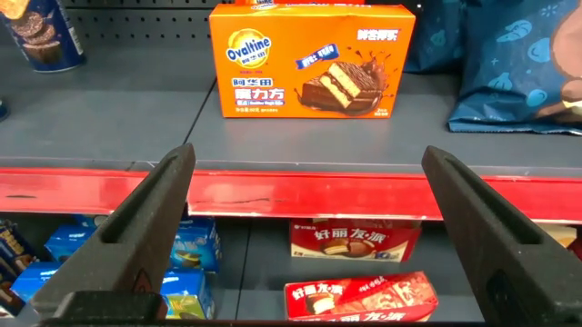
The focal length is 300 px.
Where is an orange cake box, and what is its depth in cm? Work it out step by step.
Pixel: (310, 58)
Edges: (215, 60), (404, 60)
Size in the image = 404 - 215 = 189 px
Physical size ≈ 18.1 cm
Depth = focal length × physical size / size in the image = 300 × 18.1 / 189 = 28.7 cm
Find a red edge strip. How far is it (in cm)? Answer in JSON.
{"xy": [39, 190], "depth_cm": 26.1}
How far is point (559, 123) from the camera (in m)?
0.285
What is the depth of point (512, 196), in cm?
25.3
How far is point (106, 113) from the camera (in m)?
0.326
